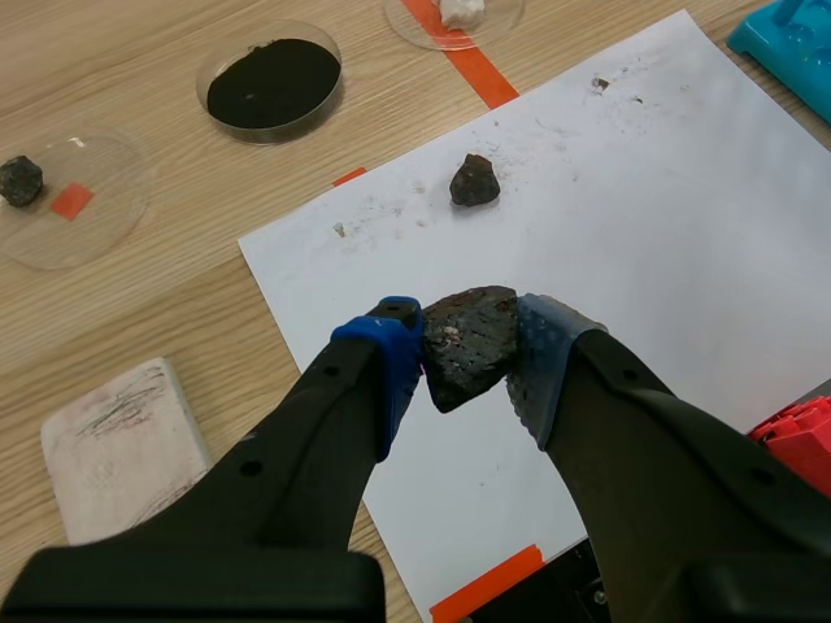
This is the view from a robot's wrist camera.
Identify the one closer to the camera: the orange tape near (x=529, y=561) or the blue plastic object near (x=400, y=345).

I'd say the blue plastic object.

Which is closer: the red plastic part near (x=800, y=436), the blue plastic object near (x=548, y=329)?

The blue plastic object is the nearer one.

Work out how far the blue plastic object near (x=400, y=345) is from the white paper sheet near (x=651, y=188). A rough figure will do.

roughly 8 inches

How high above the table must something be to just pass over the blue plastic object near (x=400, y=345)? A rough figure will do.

It reaches 5 inches.

